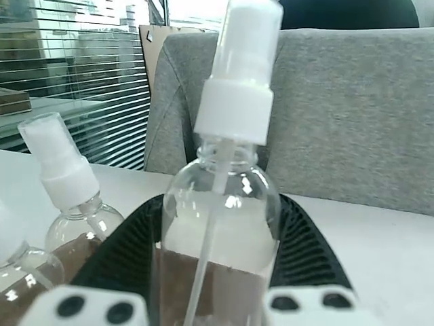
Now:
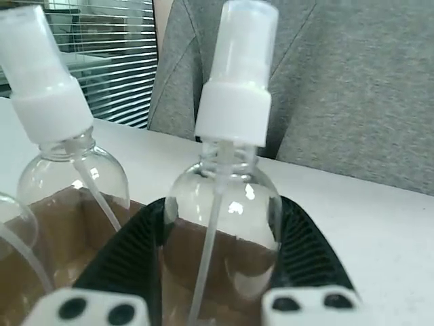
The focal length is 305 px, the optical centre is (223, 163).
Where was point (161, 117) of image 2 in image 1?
[156, 160]
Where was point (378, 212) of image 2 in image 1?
[353, 229]
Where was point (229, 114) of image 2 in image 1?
moved
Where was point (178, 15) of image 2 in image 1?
[164, 69]
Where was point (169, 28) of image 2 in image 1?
[156, 81]
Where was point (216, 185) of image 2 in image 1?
moved
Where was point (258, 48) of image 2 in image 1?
moved
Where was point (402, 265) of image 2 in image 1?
[373, 276]
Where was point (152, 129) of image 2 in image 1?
[148, 170]
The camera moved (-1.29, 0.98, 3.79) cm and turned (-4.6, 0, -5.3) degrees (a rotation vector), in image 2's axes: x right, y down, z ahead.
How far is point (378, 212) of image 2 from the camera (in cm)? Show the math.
Same point in image 1: (353, 229)
Lens distortion: small
Corrected for the turn = (353, 229) rotated by (4.6, 0, 5.3) degrees = (346, 215)
Disparity in x = 346 - 378 = -32 px
Pixels from centre = 346 - 223 = 123 px
Depth = (focal length * move right - pixels from centre * move ahead) / disparity = (305 * (-1.29) - 123 * 3.79) / (-32) = (-393.45 - 466.17) / (-32) = -859.62 / (-32) = 26.9 cm
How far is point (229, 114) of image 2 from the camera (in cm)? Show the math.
Same point in image 1: it moved, so can't triangulate
Depth by eye ≈ 9.7 cm
